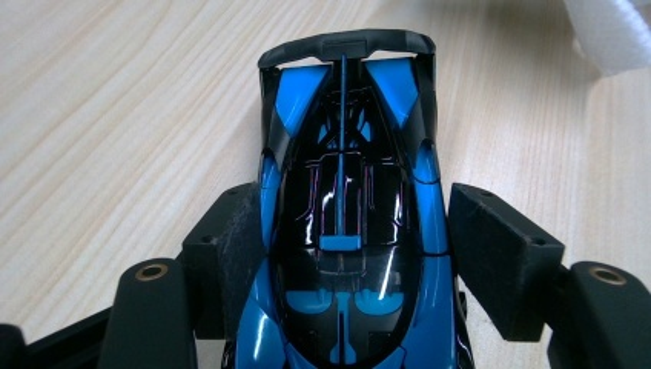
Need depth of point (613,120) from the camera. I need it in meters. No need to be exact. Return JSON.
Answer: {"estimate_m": 0.16}
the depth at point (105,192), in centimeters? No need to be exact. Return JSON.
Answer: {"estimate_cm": 14}
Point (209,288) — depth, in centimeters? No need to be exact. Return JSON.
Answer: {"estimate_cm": 7}
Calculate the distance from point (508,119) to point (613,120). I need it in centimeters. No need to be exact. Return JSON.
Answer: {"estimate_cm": 5}
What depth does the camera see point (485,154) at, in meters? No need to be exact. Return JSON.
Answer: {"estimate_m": 0.15}
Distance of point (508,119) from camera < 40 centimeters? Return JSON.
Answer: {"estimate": true}
